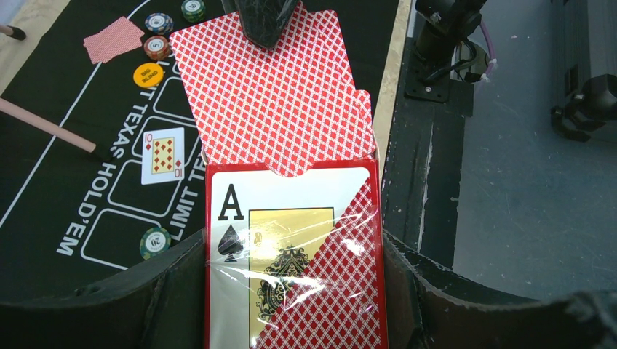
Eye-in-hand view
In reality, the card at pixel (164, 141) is 63 mm wide.
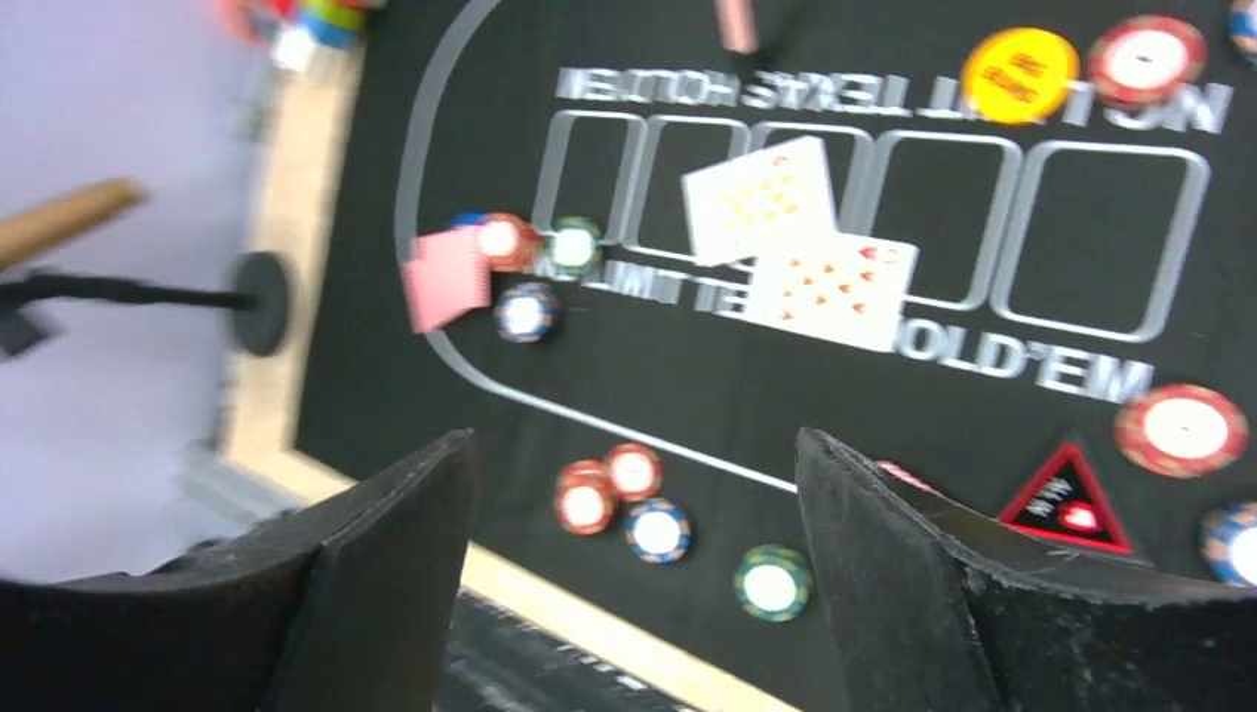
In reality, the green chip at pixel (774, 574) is 44 mm wide.
